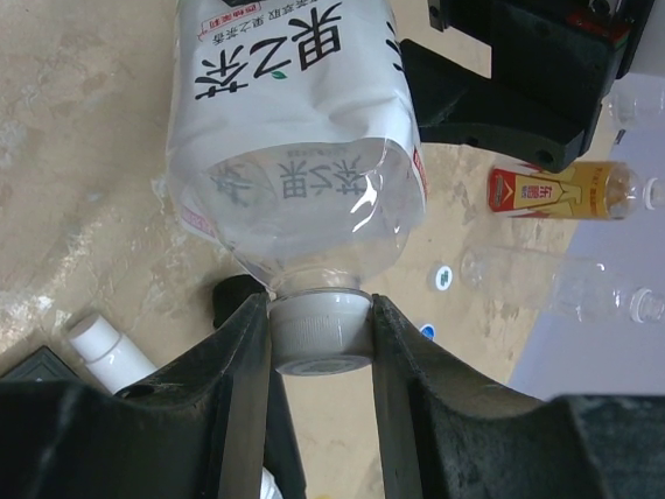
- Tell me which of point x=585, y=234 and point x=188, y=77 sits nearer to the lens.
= point x=188, y=77
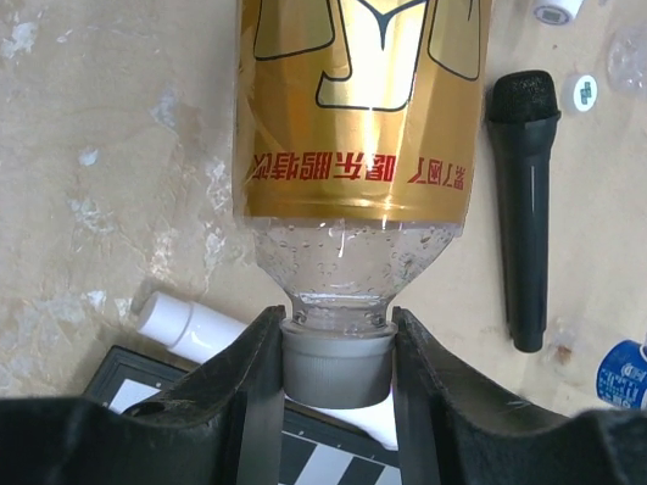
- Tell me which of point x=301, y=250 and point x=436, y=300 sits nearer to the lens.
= point x=301, y=250
